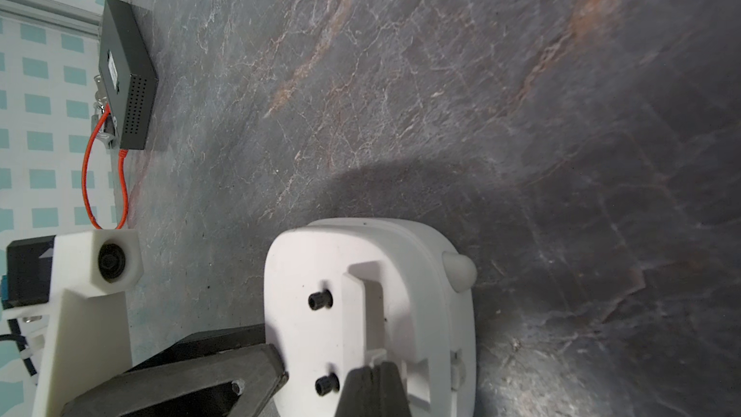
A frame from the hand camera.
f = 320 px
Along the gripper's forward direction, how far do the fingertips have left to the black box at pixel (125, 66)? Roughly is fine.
Approximately 13 in

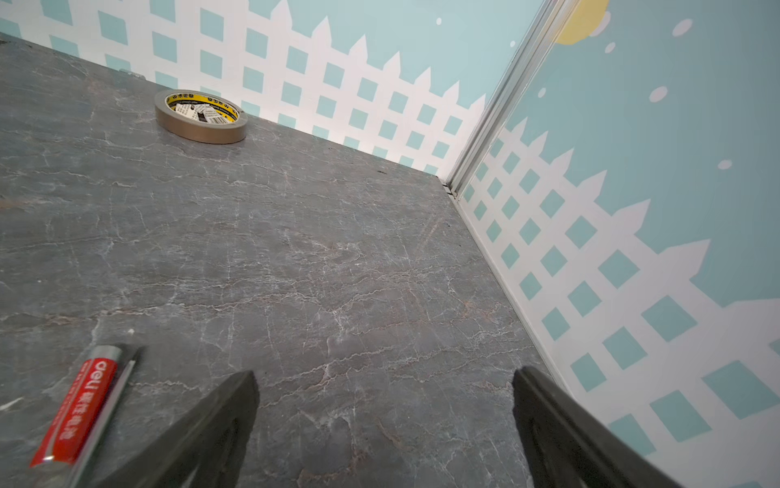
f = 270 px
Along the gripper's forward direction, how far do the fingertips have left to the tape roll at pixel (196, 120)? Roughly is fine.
Approximately 11 in

